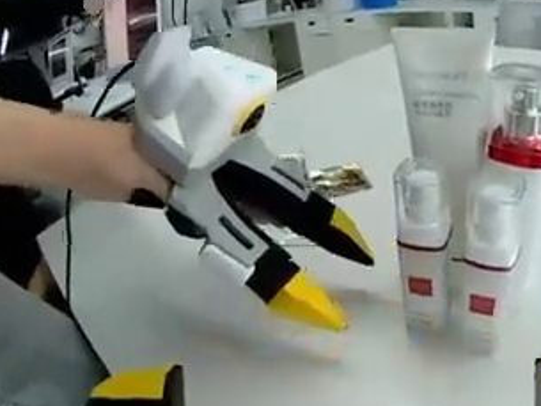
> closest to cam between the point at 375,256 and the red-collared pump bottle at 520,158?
The red-collared pump bottle at 520,158 is closest.
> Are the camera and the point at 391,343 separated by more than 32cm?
no
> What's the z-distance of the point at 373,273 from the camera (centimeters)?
29.3cm from the camera.
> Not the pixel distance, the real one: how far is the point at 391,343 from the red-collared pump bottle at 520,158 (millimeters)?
Estimated: 148mm.
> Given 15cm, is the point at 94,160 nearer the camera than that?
no
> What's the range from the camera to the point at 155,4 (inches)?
The point at 155,4 sits about 25.1in away.
